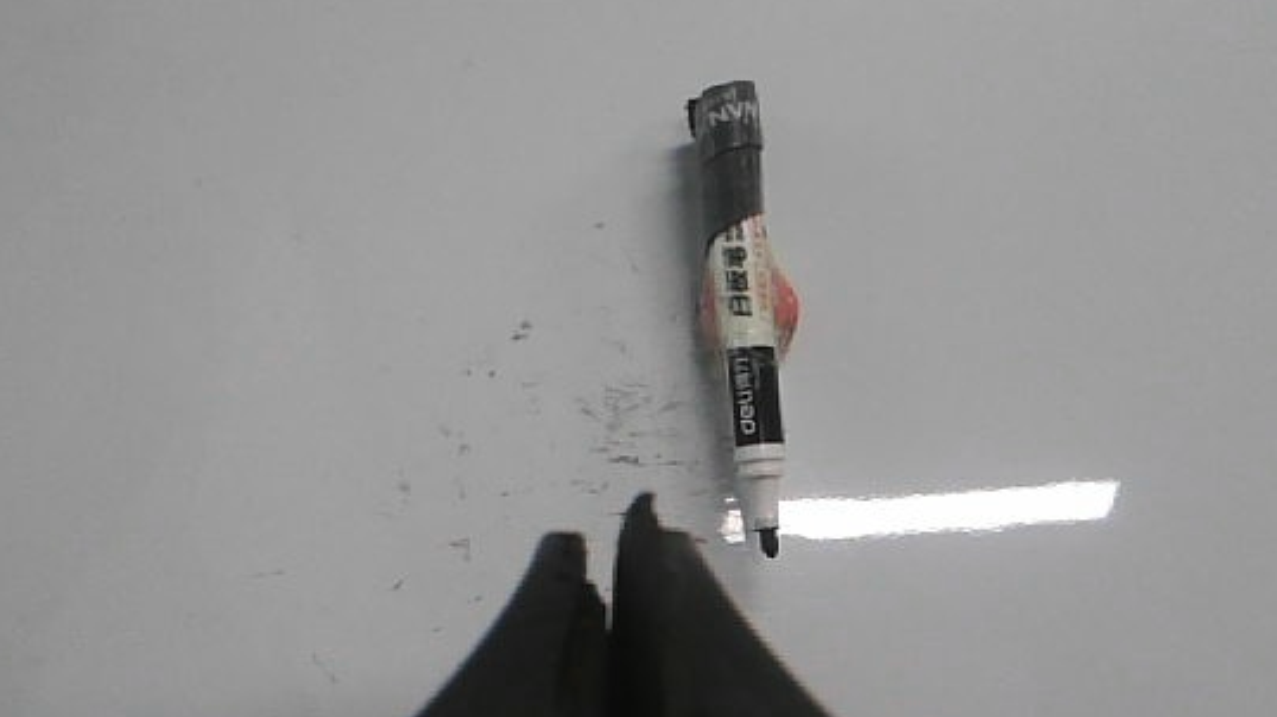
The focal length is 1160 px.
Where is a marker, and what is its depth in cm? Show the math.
Location: (748, 305)
Endpoints: (734, 81), (763, 548)
Span in the image = √((763 - 734)² + (548 - 81)²) = 468 px
True span ≈ 13.5 cm
Distance from the camera = focal length × true span / span in the image = 1160 × 13.5 / 468 = 33.5 cm
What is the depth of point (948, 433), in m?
0.345
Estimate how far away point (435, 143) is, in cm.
36.7
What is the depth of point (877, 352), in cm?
35.0
